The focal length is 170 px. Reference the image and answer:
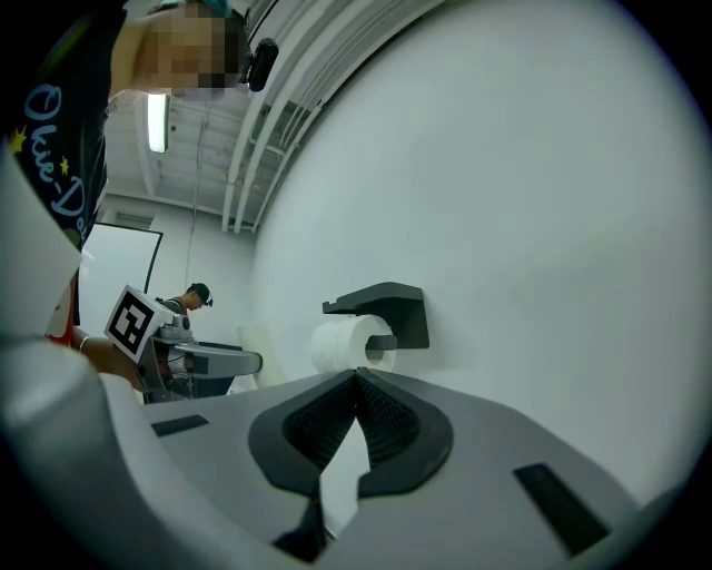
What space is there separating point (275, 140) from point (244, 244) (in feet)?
4.729

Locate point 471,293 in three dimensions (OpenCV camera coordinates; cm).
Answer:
(16.3, 1.4, 21.4)

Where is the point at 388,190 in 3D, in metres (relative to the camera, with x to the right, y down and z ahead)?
(0.074, -0.217, 0.361)

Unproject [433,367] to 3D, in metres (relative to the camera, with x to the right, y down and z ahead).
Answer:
(0.121, 0.135, 0.239)

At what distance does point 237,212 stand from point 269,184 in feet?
1.681

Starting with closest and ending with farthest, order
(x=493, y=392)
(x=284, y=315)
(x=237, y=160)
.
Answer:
(x=493, y=392) → (x=284, y=315) → (x=237, y=160)

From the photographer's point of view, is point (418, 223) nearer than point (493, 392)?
No

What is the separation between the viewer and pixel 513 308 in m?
0.169

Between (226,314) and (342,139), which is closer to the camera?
(342,139)

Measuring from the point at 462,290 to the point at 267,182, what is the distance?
7.505ft

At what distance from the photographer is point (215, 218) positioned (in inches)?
73.71

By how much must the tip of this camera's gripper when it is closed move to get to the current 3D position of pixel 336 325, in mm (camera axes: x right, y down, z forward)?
(-23, 9, 136)

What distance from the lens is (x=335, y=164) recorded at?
60.1cm

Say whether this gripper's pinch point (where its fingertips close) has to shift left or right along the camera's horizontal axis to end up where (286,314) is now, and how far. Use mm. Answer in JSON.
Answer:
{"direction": "left", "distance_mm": 330}

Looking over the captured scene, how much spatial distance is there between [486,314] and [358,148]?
61.4 centimetres

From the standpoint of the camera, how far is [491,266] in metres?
0.197

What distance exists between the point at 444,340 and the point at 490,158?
307 millimetres

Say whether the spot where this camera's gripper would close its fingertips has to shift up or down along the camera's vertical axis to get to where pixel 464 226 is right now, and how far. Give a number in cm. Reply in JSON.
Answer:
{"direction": "up", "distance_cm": 14.3}

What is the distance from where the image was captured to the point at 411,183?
31.6 cm

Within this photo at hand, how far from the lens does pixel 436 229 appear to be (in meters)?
0.266

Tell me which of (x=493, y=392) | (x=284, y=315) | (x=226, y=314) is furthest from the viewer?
(x=226, y=314)

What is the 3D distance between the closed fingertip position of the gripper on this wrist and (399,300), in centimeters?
16.9

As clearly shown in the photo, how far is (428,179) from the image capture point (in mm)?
284

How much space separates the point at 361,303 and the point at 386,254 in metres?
0.148

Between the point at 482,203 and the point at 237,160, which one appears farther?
the point at 237,160

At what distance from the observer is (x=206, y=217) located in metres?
1.790

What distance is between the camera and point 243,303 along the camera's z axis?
1830 mm
